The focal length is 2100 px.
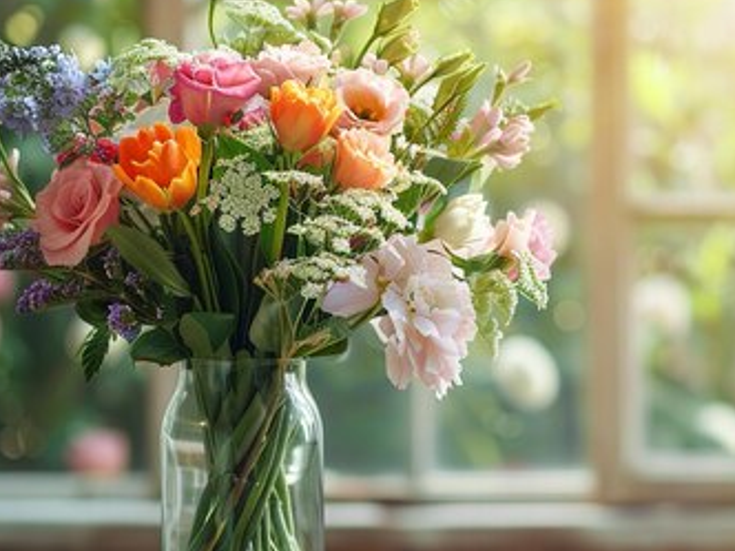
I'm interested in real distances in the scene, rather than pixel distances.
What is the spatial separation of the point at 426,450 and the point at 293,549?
4.37ft

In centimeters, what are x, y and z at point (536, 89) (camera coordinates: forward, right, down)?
(377, 30, -33)

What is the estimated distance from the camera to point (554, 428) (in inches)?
154

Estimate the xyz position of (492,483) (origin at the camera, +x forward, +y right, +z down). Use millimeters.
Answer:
(3116, 185, 309)

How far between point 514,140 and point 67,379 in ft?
6.99

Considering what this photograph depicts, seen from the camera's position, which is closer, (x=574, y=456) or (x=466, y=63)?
(x=466, y=63)

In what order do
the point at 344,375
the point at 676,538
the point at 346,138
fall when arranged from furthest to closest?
the point at 344,375, the point at 676,538, the point at 346,138

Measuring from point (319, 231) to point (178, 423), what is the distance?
23 centimetres

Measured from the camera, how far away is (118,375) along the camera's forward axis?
3804 mm

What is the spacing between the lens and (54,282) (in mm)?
1787

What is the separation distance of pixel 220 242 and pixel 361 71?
0.19 metres

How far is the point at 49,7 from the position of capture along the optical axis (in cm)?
362

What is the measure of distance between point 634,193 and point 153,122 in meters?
1.37

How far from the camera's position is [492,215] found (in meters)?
3.87

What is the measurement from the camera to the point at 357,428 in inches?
133

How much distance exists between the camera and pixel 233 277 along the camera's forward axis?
5.82 ft

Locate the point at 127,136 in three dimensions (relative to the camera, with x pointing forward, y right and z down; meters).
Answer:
(1.74, -0.20, -0.11)

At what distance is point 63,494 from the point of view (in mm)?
3292

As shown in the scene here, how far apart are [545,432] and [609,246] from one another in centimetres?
97

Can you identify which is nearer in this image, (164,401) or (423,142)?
(423,142)

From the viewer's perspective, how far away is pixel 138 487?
3195 millimetres

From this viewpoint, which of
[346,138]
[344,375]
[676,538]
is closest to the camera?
[346,138]
